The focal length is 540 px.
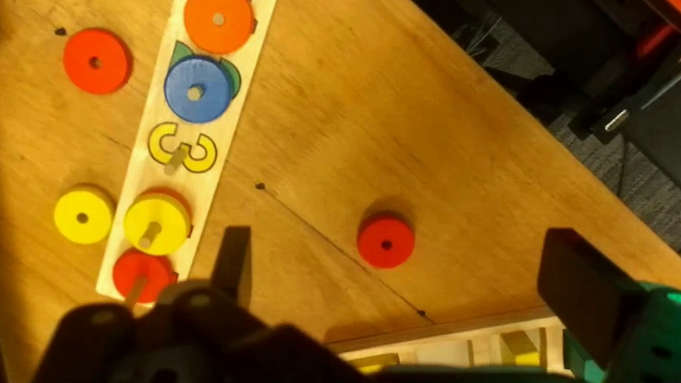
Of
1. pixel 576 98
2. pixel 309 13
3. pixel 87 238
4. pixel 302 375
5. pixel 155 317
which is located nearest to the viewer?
pixel 302 375

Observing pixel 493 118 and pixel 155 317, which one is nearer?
pixel 155 317

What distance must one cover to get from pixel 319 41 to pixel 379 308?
0.18 m

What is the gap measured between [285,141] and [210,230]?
7.6cm

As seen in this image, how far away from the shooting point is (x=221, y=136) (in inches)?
12.29

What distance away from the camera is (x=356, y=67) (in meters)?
0.32

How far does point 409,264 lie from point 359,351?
0.223ft

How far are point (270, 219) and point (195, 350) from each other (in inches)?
9.36

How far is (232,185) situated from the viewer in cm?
33.6

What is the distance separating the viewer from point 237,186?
1.105 feet

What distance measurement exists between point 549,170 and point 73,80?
0.956 feet

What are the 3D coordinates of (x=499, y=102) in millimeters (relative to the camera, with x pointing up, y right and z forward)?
(54, 95, 336)

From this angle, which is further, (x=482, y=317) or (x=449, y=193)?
(x=482, y=317)

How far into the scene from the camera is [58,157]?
1.043 feet

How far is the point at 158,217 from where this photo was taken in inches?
12.38

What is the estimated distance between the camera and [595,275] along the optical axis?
140 mm

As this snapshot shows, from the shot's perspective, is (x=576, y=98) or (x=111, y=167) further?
(x=576, y=98)

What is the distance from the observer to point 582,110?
16.25 inches

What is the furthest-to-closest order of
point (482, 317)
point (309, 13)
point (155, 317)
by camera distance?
1. point (482, 317)
2. point (309, 13)
3. point (155, 317)

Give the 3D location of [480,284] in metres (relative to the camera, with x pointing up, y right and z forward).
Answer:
(-0.063, 0.094, 0.379)

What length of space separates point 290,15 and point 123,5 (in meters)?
0.09

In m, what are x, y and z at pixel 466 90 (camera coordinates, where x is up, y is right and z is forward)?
(0.061, 0.075, 0.331)

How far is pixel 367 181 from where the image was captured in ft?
1.13
